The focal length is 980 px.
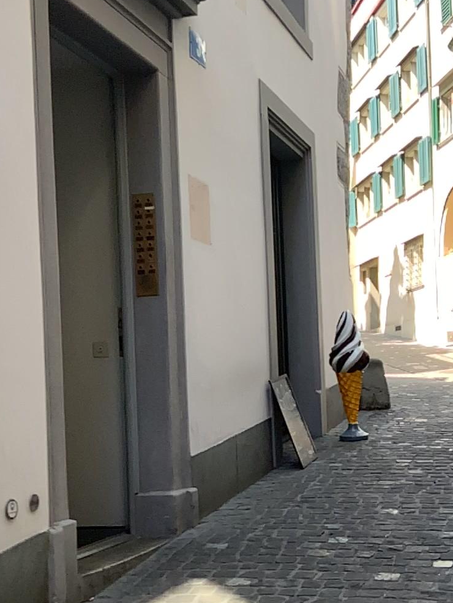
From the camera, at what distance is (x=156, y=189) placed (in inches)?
195

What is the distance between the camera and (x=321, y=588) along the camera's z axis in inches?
144

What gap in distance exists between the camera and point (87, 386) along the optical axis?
5.01m

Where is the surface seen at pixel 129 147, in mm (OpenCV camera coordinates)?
(-487, -771, 5050)

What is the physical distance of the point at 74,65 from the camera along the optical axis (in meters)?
4.75

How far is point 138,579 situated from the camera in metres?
3.98

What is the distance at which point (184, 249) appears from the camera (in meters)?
5.03

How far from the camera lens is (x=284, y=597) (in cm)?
358

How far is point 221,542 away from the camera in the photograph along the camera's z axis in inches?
175

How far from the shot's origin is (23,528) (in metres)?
3.43
